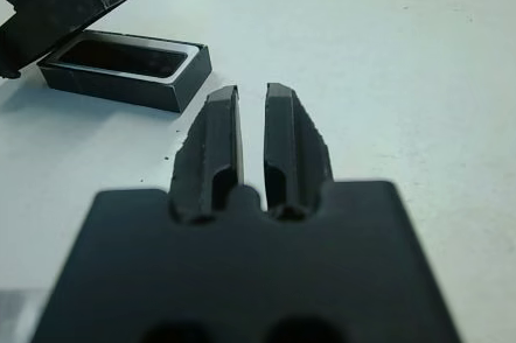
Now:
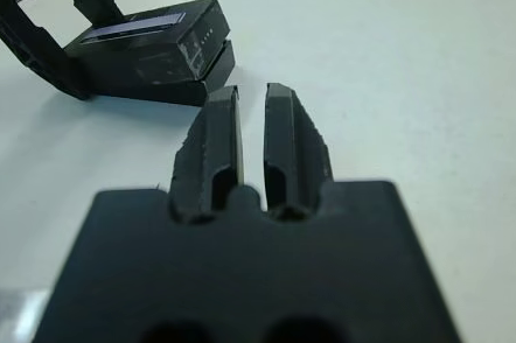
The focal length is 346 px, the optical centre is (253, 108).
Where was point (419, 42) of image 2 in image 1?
[403, 59]
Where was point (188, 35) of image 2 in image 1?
moved
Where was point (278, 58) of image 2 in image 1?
[257, 66]
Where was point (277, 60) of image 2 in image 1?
[255, 67]
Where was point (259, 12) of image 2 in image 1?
[245, 15]
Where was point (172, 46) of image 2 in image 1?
moved
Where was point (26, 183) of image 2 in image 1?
out of view
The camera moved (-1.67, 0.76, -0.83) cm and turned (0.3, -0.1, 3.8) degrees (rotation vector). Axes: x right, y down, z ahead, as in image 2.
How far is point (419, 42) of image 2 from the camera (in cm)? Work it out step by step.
In image 1: (403, 59)
Lens distortion: small
Corrected for the turn = (403, 59) rotated by (-0.3, 0.1, -3.8) degrees = (400, 51)
Shift in x = 400 − 419 = -19 px
Pixels from centre = 400 − 253 = 147 px
Depth = (focal length × move right − pixels from centre × move ahead) ÷ shift = (346 × (-1.67) − 147 × (-0.83)) ÷ (-19) = (-577.82 − (-122.01)) ÷ (-19) = -455.81 ÷ (-19) = 24.0 cm
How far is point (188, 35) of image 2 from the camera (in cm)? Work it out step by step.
In image 1: it moved, so can't triangulate
Depth by eye ≈ 19.4 cm
